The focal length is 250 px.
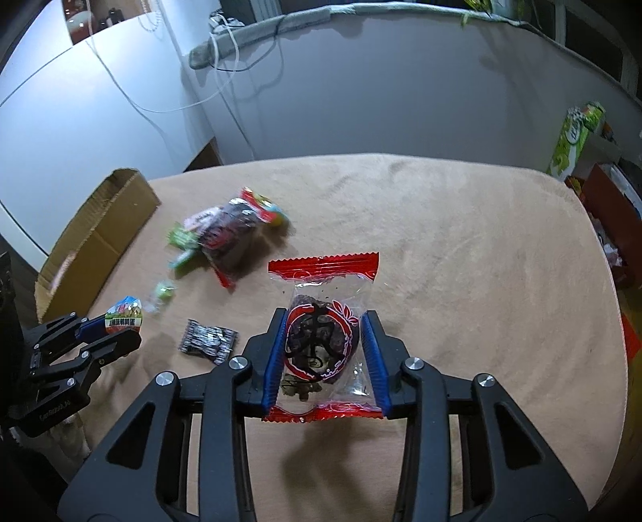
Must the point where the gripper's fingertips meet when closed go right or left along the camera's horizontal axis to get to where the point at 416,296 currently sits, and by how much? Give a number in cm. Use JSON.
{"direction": "right", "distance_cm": 6.4}

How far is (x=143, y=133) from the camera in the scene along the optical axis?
0.45m

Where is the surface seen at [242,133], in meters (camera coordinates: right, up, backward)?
(-0.256, 0.385, -0.699)

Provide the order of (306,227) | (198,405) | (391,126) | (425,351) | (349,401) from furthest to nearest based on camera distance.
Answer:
(391,126)
(306,227)
(425,351)
(349,401)
(198,405)

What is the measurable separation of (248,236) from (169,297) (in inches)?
4.08

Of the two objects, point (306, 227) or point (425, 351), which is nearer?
point (425, 351)

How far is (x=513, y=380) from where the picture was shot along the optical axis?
0.11m

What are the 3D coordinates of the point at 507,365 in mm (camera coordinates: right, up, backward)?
(123, -74, -117)

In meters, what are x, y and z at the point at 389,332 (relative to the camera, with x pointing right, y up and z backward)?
(0.044, -0.051, -0.152)

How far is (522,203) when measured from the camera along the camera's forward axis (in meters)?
0.18

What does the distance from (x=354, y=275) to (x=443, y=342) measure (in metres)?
0.08

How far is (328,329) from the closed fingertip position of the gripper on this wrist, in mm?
29

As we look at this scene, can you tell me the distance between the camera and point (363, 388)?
9.7cm

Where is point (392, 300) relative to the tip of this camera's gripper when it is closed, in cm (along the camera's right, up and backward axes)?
(4.7, 0.4, -3.5)

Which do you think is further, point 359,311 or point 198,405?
point 359,311

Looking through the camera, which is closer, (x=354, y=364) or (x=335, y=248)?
(x=354, y=364)

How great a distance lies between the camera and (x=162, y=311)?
19.3cm

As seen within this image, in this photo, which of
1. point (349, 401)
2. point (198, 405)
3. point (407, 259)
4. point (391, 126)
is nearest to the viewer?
point (198, 405)

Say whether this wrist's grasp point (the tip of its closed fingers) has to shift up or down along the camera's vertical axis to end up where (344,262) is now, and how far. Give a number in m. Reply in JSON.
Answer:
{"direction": "up", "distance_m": 0.032}

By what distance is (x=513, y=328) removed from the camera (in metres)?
0.13

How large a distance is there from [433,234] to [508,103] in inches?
22.82

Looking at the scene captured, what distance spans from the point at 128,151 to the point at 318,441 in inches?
26.12

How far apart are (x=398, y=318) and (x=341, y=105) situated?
597 mm

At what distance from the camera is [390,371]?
76mm

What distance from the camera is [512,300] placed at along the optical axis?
0.462 feet

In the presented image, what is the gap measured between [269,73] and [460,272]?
653 millimetres

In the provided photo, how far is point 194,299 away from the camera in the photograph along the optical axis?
0.20 metres
